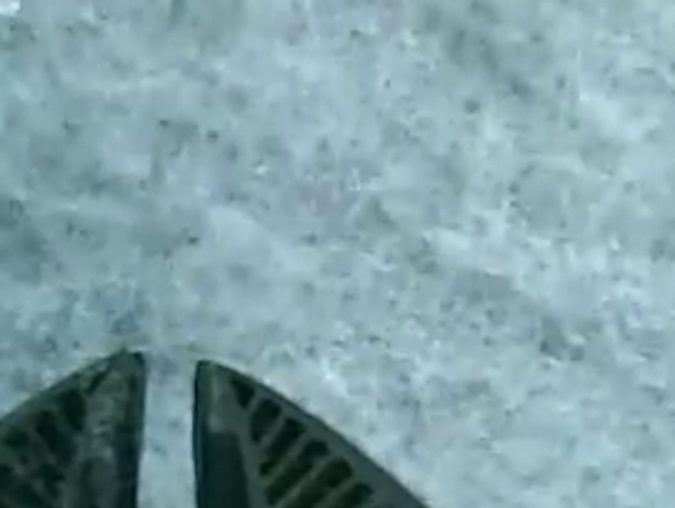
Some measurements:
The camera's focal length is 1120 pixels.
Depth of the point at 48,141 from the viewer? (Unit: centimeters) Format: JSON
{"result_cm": 13.1}
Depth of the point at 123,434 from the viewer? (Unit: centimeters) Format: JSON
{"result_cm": 11.3}
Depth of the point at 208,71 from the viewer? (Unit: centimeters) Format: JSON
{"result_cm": 13.4}
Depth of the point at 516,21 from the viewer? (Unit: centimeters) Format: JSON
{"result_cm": 14.0}
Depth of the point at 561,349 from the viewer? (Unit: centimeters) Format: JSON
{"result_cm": 14.0}
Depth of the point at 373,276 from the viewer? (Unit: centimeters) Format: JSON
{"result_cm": 13.6}
